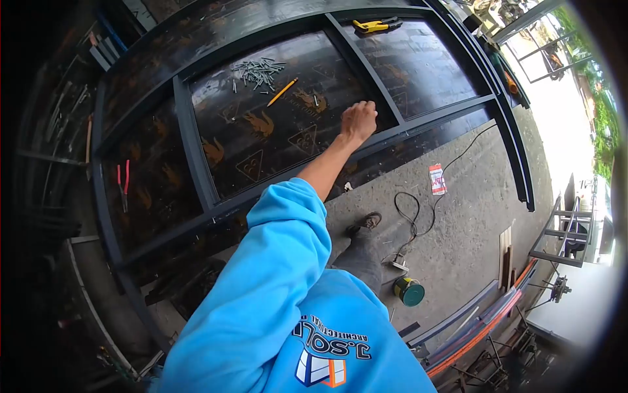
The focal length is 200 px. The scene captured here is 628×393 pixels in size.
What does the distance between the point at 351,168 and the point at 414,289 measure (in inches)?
39.09

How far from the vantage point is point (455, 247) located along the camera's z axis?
4.350 feet

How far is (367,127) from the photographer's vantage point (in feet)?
1.359

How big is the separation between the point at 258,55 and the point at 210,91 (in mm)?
203

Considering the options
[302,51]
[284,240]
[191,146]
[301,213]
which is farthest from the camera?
[302,51]

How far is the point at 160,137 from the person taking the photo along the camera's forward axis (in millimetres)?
518

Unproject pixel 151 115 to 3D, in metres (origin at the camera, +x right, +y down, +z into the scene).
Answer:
(-0.639, -0.294, 0.513)

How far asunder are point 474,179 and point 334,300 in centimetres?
173.1

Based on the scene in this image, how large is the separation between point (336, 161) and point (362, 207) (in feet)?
3.280

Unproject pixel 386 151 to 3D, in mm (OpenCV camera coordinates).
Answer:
(190, -120, 553)

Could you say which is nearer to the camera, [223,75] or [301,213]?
[301,213]

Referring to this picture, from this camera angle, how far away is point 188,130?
49.2cm

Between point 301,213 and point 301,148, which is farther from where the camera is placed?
point 301,148

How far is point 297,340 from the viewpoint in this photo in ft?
0.505

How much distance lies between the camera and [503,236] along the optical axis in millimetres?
1346

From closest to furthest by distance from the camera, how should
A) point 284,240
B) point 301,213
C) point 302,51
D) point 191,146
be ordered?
1. point 284,240
2. point 301,213
3. point 191,146
4. point 302,51

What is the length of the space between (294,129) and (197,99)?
366 millimetres

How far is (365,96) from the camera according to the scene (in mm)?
559

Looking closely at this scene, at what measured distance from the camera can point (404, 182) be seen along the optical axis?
132.4cm

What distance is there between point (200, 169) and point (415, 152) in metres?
0.644

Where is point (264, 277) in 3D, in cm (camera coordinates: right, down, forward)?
(-5.2, 7.7, 16.7)

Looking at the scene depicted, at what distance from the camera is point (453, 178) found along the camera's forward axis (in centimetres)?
135.3

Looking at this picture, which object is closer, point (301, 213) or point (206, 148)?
point (301, 213)
